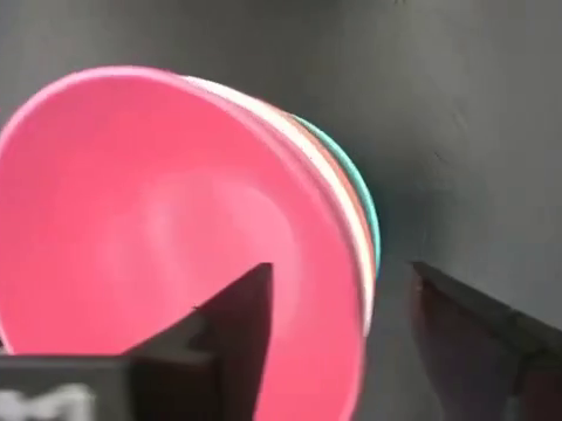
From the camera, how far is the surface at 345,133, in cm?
25.7 centimeters
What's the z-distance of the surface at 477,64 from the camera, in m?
0.227 meters
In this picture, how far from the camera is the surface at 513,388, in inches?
2.3 inches
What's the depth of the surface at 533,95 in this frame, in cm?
21.8 centimeters
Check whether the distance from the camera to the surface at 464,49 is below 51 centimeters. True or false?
True
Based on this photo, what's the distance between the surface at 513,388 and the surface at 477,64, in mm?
224 millimeters
